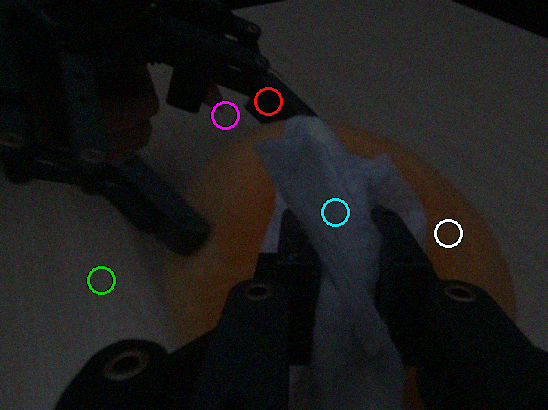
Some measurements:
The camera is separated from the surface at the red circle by 17.9 centimetres.
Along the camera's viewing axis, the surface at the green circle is 20.7 centimetres out.
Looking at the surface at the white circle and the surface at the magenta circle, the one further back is the surface at the magenta circle.
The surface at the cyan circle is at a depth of 8.1 centimetres.
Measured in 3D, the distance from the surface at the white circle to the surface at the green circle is 17.8 centimetres.
